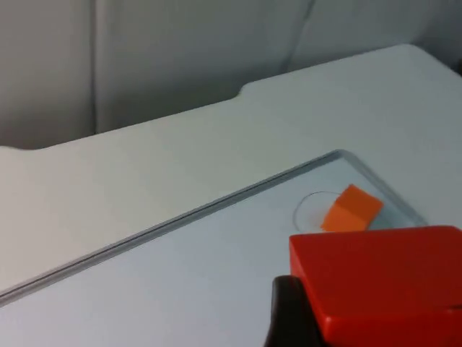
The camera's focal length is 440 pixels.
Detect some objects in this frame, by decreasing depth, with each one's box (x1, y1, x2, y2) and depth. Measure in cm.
- orange cube: [321, 184, 383, 232]; 56.1 cm
- whiteboard: [0, 158, 416, 347]; 51.4 cm

